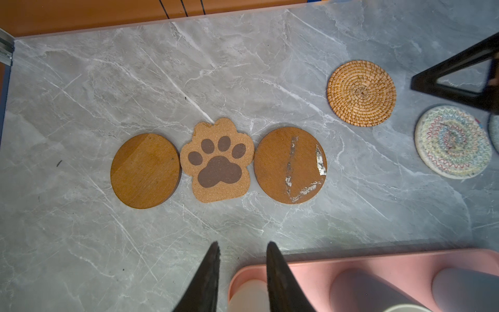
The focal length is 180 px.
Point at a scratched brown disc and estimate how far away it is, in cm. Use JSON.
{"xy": [290, 156], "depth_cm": 26.5}
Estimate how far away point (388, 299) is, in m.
0.171
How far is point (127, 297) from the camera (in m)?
0.256
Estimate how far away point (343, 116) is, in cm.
27.7
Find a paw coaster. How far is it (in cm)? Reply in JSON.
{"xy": [217, 155], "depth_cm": 27.5}
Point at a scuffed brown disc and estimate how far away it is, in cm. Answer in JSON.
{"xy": [146, 163], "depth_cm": 27.4}
